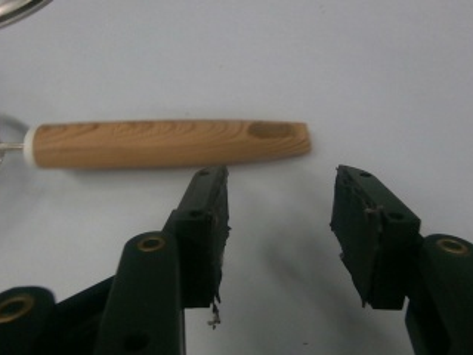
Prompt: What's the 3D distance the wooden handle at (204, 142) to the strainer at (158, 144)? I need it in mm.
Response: Close to 19mm.

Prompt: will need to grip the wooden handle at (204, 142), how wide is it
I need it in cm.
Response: 2.0cm or so.

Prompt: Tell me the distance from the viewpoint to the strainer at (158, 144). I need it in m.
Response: The depth is 0.137m.

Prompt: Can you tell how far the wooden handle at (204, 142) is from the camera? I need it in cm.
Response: Estimated at 13.9cm.

